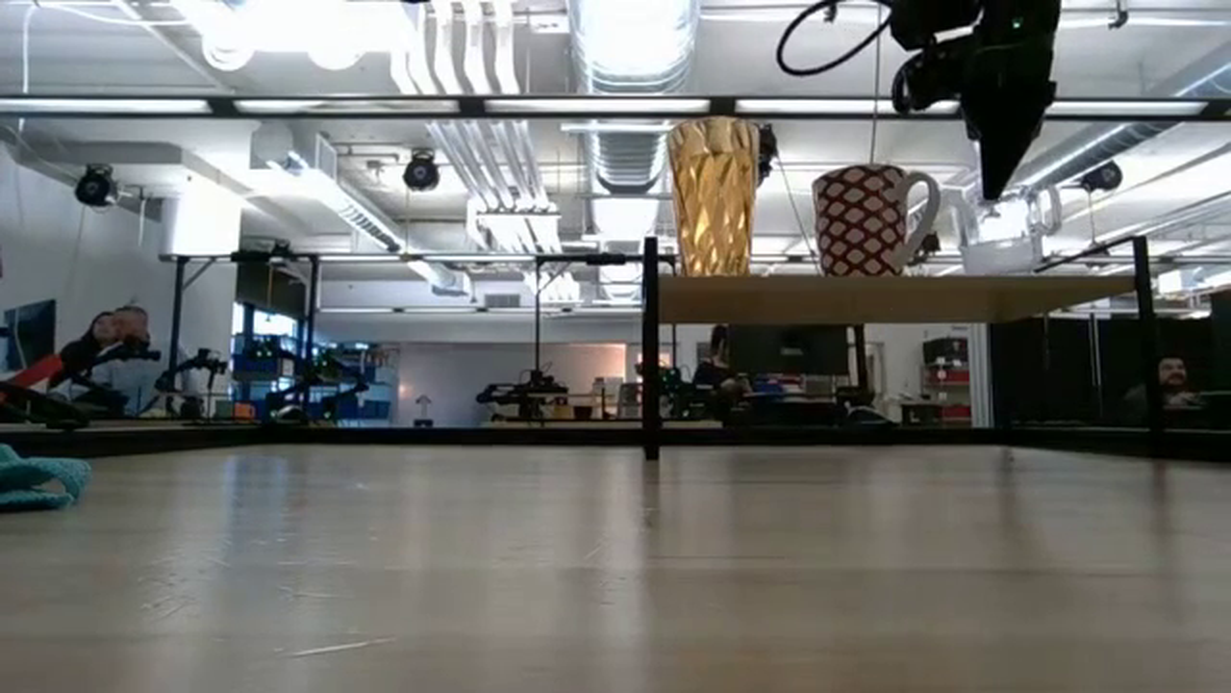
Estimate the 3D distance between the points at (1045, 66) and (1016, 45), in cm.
2.6
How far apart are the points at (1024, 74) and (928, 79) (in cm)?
10.2
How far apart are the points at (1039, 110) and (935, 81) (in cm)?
8.7
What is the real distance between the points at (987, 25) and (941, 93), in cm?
6.0
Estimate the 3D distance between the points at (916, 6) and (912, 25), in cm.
1.7
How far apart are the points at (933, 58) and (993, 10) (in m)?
0.06
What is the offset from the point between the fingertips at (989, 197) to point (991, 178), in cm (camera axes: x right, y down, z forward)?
-0.4, -1.4, -0.9
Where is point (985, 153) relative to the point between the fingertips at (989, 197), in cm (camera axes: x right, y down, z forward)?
-1.1, -3.5, -1.2
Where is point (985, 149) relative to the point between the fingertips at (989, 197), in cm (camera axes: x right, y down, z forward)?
-1.1, -3.8, -1.3
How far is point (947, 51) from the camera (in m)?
0.53
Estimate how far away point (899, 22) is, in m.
0.59
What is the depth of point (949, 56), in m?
0.53
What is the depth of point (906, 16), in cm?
58.2
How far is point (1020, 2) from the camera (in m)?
0.51
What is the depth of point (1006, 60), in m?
0.46
